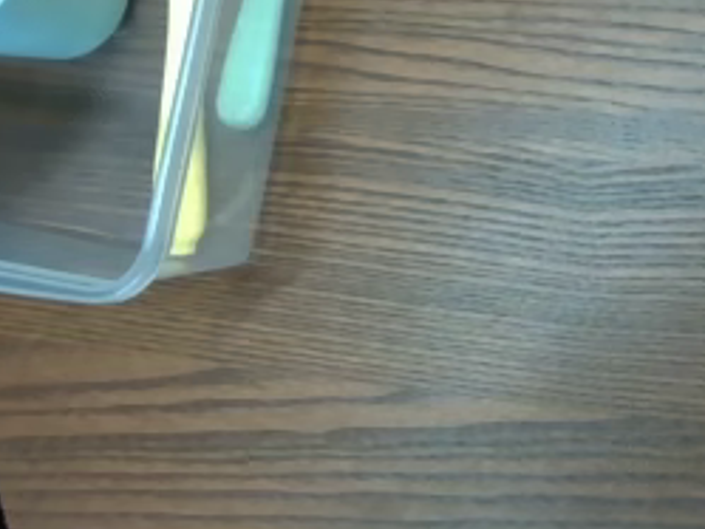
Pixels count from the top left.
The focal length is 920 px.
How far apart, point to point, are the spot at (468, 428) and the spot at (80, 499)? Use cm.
~16.4 cm

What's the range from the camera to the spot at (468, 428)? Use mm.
Roughly 344 mm from the viewpoint.

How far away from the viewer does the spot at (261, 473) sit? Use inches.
14.5 in from the camera.

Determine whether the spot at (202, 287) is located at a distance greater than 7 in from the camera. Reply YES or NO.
YES

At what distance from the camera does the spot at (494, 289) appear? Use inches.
13.5 in from the camera.

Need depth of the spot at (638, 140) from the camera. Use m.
Around 0.326 m.

